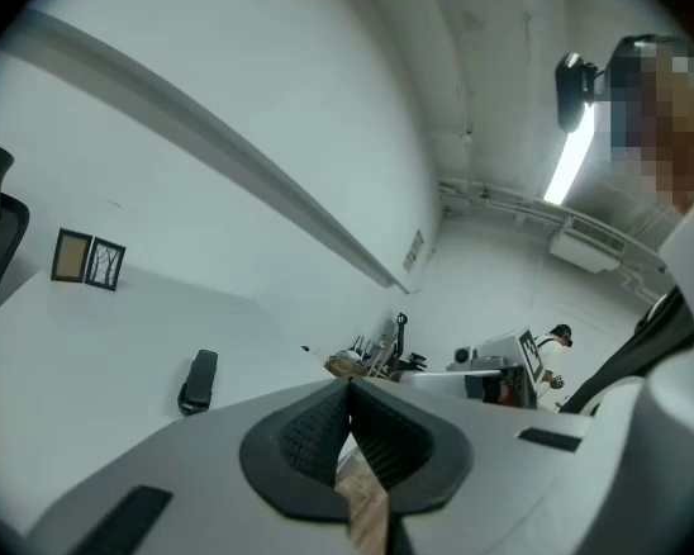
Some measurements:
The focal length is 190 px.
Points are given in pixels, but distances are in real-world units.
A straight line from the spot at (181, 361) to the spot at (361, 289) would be 6ft long.
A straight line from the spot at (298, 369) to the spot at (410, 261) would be 7ft long.
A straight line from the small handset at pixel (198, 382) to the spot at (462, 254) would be 10ft long.
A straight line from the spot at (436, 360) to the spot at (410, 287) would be 4ft long.
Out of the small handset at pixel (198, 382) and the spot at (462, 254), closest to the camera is the small handset at pixel (198, 382).
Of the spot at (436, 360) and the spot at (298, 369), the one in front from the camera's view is the spot at (298, 369).
